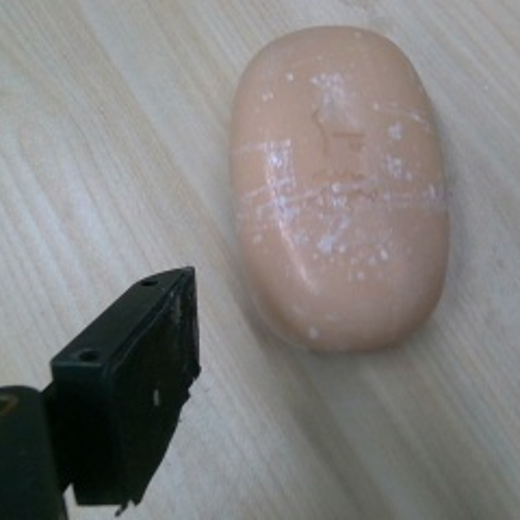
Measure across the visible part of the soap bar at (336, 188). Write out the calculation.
True size ≈ 5.4 cm
Edges: (235, 196), (445, 181)
Apparent size = √((445 − 235)² + (196 − 181)²) = 211 px
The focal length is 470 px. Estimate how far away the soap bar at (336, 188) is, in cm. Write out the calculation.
Depth = focal length × true size ÷ apparent size = 470 × 5.4 ÷ 211 = 12.0 cm
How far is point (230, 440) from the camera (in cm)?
13.5
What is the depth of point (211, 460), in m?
0.134
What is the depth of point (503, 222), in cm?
14.3
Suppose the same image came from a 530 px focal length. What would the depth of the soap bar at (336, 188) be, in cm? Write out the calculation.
Depth = focal length × true size ÷ apparent size = 530 × 5.4 ÷ 211 = 13.6 cm
